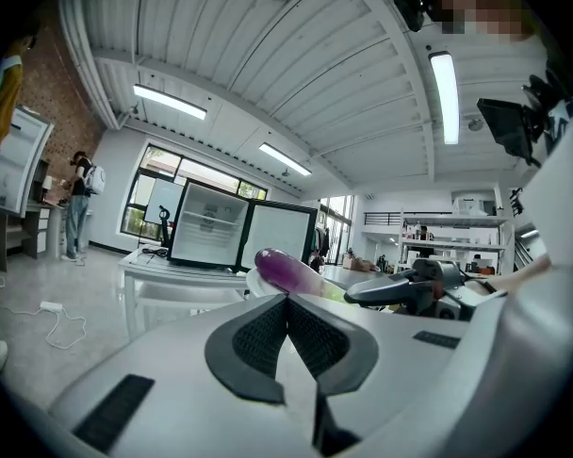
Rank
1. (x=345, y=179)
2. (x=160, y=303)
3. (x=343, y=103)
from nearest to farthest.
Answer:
(x=160, y=303), (x=343, y=103), (x=345, y=179)

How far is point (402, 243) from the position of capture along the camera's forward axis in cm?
223.2

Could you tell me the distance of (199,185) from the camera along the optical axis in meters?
0.714

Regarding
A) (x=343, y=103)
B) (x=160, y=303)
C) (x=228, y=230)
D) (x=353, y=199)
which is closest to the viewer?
(x=160, y=303)

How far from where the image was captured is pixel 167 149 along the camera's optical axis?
2.706 meters

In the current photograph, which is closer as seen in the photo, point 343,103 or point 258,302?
point 258,302

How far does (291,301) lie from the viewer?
0.098 metres

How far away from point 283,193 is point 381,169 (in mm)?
2886

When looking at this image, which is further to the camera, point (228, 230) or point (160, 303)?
point (228, 230)

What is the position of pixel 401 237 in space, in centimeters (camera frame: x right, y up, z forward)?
(206.3, -17.0, 215.5)

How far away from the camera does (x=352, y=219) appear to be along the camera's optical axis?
15.639 ft

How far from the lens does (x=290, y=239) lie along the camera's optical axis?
0.843 m

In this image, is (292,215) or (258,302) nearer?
(258,302)

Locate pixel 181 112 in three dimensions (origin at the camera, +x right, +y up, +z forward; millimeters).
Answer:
(-1984, 2203, 1840)

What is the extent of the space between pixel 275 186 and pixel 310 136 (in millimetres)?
2189

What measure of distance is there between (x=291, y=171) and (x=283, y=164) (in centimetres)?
37.0

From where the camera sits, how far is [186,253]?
85.3 centimetres

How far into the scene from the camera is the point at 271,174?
4139mm

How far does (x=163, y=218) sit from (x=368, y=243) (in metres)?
5.796

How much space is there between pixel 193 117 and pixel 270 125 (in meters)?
1.617

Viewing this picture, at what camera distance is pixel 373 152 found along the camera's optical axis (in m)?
2.231

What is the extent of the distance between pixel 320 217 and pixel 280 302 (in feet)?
15.999

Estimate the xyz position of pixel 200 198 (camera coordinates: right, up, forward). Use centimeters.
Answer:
(-59.0, 20.8, 87.1)
